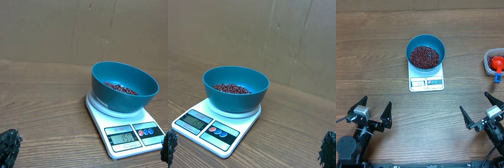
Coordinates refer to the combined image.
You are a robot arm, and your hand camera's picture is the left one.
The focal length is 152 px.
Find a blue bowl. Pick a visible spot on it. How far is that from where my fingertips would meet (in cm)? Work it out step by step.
Where the fingertips would meet: pixel (92, 138), depth: about 9.5 cm
Blue bowl: pixel (121, 101), depth: about 31.5 cm
Ahead = object depth - fingertip depth = 31.5 - 9.5 = 22.0 cm
Right of the fingertips: about 5.8 cm
Down from the fingertips: about 0.1 cm
Distance = sqrt(ahead^2 + right^2 + down^2) = sqrt(22.0^2 + 5.8^2 + 0.1^2) = 22.8 cm
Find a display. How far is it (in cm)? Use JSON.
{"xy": [125, 137], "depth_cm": 31.8}
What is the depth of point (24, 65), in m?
0.54
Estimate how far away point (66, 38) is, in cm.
58.0
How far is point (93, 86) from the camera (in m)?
0.36
